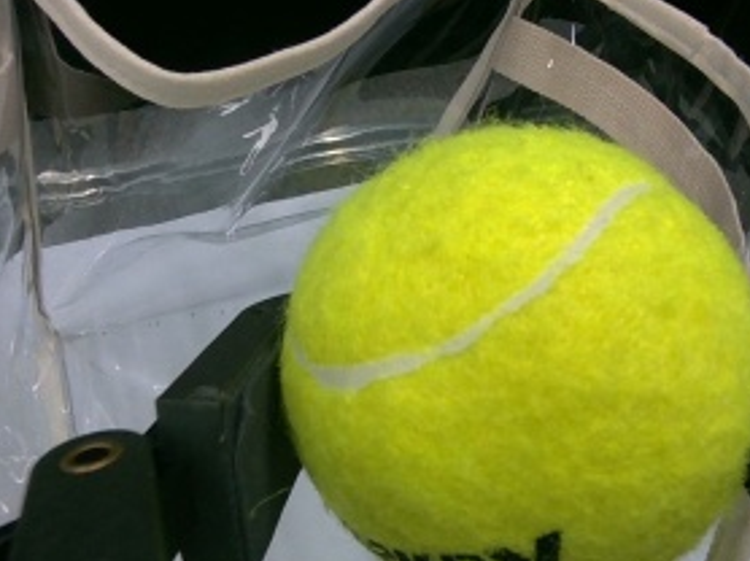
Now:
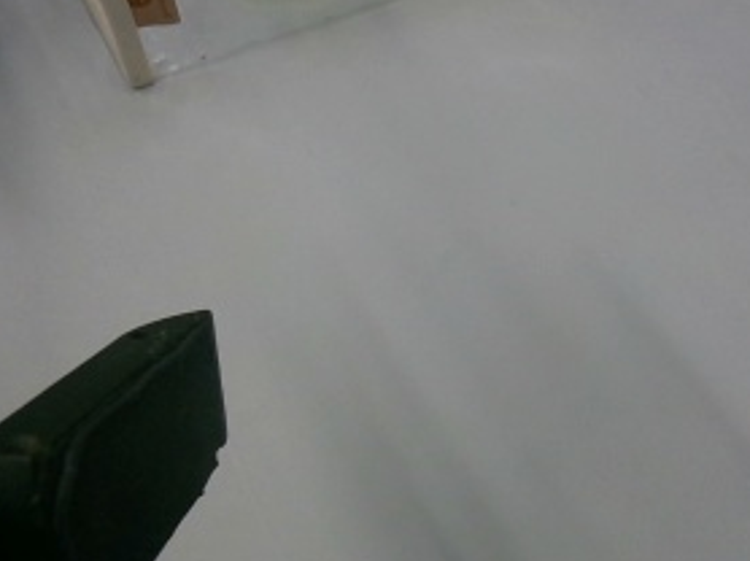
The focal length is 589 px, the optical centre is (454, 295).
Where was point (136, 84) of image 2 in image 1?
out of view
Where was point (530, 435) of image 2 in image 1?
out of view
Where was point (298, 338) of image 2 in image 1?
out of view
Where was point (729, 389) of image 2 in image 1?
out of view
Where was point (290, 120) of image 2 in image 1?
out of view
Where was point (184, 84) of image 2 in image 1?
out of view
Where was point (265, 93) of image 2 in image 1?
out of view
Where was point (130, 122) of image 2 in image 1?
out of view
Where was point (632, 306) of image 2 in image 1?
out of view
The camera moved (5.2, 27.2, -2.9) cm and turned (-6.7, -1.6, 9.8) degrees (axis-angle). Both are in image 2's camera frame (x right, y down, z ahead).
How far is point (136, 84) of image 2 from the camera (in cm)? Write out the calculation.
Same point in image 1: out of view, so can't triangulate
Estimated depth ≈ 26.3 cm
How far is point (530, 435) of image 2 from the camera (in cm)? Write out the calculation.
Same point in image 1: out of view, so can't triangulate
Estimated depth ≈ 20.2 cm
